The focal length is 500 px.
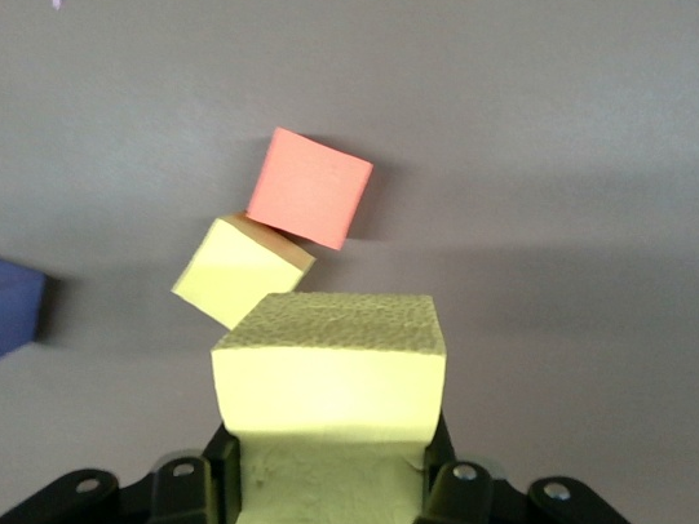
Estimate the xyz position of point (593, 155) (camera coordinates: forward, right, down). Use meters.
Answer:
(0.357, 0.179, -0.078)

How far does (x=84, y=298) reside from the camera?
39.8 cm

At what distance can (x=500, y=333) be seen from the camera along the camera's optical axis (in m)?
0.385

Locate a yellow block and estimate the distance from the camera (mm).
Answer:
(330,365), 125 mm

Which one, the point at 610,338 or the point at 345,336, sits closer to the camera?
the point at 345,336

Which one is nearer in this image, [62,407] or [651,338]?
[651,338]

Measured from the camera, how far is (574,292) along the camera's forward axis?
37.6 centimetres

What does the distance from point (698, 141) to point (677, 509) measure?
0.979 ft

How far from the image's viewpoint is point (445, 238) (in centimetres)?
37.4

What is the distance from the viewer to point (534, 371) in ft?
1.276

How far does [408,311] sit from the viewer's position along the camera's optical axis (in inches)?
6.20

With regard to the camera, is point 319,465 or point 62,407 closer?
point 319,465

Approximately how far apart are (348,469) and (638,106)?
344 millimetres

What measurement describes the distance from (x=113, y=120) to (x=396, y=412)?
338 mm

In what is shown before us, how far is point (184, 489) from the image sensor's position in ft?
0.358

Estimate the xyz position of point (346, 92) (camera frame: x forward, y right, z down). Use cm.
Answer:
(35.8, -0.2, -12.2)

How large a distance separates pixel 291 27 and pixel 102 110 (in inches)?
5.94

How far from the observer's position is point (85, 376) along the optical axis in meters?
0.410
